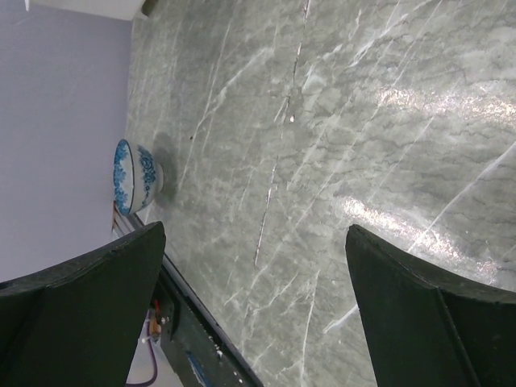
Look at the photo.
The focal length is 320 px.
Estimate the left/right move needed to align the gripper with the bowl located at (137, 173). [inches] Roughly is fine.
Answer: Left 7 inches.
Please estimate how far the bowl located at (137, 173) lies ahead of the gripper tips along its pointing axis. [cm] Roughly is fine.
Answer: 22 centimeters.
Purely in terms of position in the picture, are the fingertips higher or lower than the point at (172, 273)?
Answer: Higher.
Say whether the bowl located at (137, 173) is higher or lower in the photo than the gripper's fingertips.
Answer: Higher.
